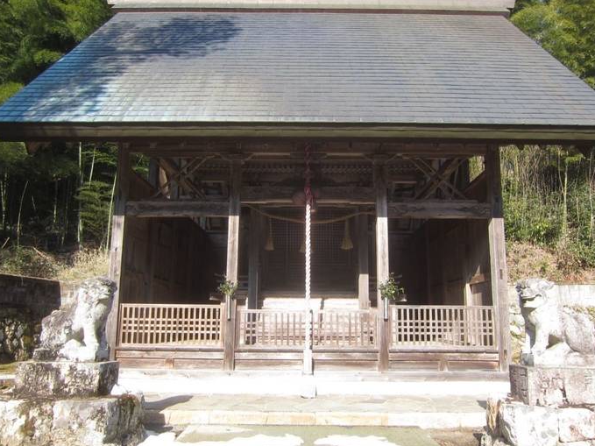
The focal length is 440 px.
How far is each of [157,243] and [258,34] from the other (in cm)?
542

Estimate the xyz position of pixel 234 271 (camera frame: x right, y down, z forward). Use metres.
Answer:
(-1.08, 0.83, 7.57)

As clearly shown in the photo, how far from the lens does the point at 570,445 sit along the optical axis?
321 centimetres

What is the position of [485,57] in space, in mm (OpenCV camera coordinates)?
(4011, -3537, 9478)

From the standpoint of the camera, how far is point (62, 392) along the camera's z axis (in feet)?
12.0

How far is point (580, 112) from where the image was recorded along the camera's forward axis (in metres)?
7.39

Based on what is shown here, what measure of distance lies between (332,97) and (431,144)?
6.42 ft

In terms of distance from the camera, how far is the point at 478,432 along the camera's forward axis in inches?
178

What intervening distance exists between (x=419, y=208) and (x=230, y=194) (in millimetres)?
3405

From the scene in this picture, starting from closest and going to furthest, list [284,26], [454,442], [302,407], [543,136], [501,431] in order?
[501,431] < [454,442] < [302,407] < [543,136] < [284,26]

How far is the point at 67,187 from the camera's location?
569 inches

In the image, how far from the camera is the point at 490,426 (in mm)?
3739

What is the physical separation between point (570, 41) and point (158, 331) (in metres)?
12.8

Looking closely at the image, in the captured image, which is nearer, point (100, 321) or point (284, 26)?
point (100, 321)

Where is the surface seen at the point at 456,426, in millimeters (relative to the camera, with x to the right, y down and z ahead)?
(1731, 2207, 4713)

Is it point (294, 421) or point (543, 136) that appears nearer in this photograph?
point (294, 421)

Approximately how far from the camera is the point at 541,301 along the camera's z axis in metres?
3.65

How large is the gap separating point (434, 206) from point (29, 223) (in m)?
12.1

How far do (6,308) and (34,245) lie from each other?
484 centimetres

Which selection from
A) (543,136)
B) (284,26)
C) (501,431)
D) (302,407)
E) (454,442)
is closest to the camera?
(501,431)

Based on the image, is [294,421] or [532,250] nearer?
[294,421]

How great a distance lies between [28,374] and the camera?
3716 mm

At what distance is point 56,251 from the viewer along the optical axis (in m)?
13.4
